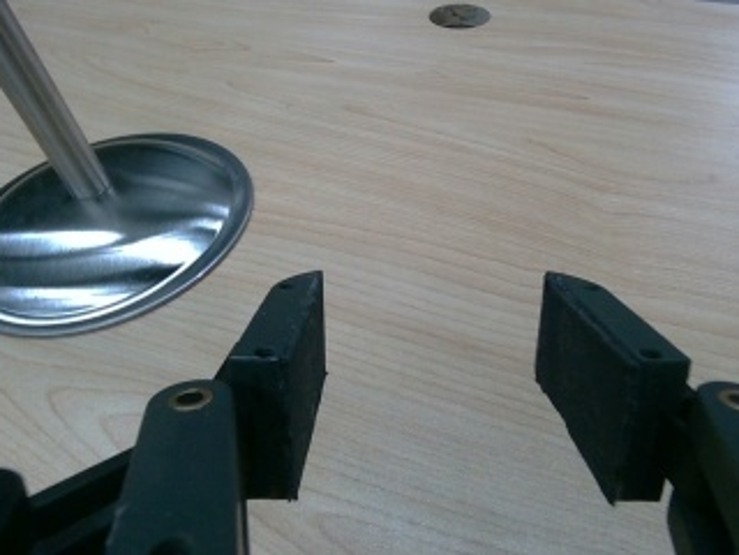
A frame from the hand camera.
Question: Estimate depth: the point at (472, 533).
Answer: 15.2 centimeters

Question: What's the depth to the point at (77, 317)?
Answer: 21.5 centimeters

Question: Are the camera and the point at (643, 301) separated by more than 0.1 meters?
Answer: Yes

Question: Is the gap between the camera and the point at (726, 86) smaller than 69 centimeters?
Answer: Yes

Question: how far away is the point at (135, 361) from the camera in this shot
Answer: 20.3 centimeters

